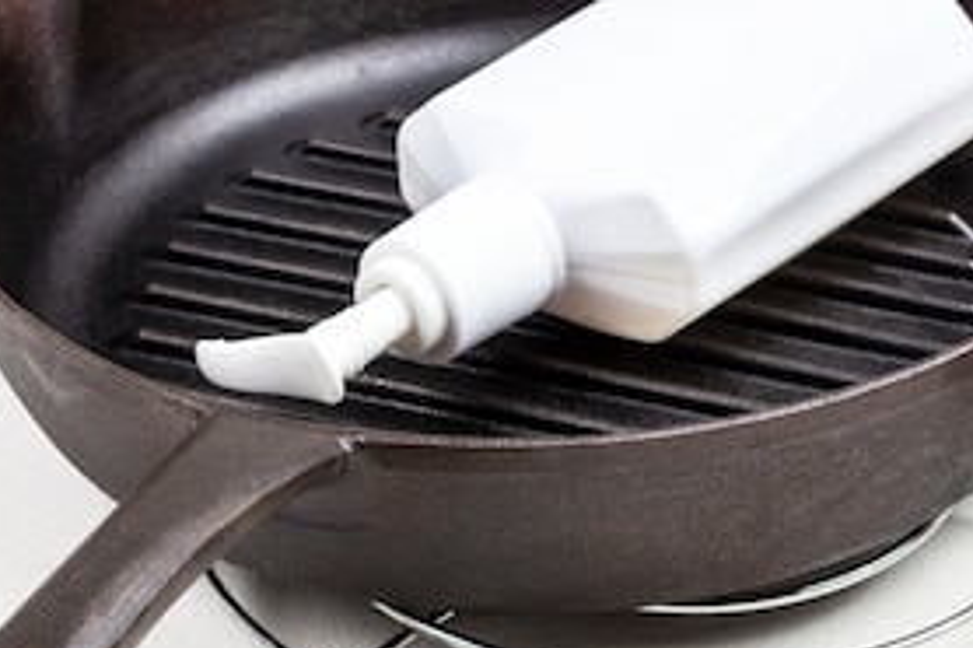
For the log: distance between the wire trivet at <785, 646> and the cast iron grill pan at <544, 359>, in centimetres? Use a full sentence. From the wire trivet at <785, 646> to the cast iron grill pan at <544, 359> it is 7.9 centimetres.
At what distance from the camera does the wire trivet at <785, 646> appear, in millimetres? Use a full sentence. The estimated depth of the wire trivet at <785, 646> from the camera is 858 millimetres.
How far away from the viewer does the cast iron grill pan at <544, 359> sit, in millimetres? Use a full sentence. The distance between the lens and the cast iron grill pan at <544, 359> is 860 millimetres.
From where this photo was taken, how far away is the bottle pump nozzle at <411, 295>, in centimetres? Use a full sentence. The distance from the camera to the bottle pump nozzle at <411, 295> is 80.5 centimetres.
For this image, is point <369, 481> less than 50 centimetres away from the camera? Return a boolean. false
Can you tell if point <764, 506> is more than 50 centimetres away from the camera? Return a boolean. true
